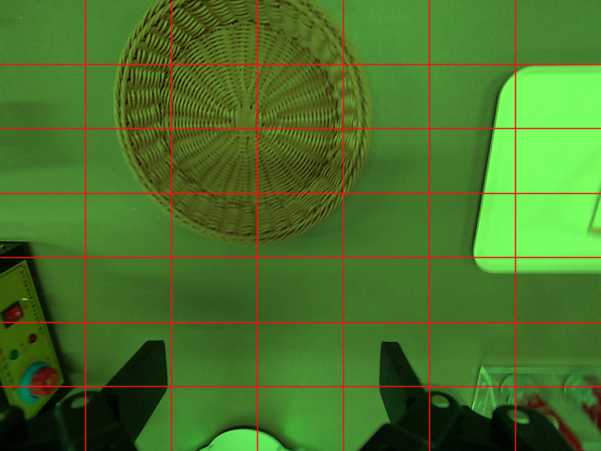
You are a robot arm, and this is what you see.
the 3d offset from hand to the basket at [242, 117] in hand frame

Left by 0.061 metres; up by 0.142 metres; forward by 0.316 metres

